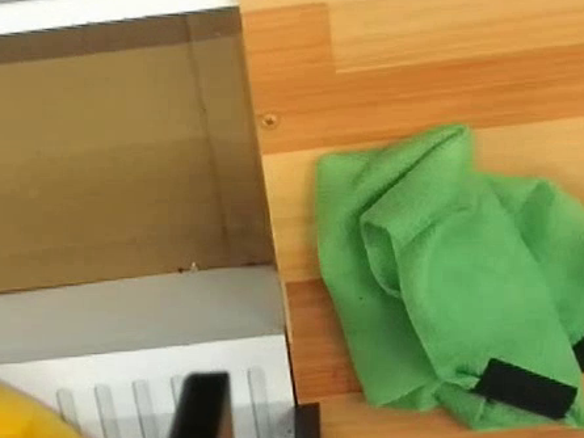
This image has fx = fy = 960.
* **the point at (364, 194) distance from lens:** 396 mm
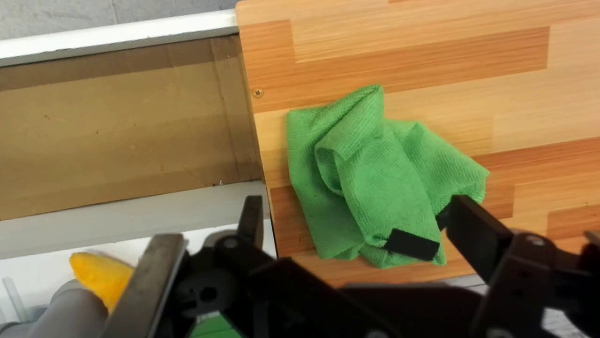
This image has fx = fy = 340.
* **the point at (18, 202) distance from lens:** 371 mm
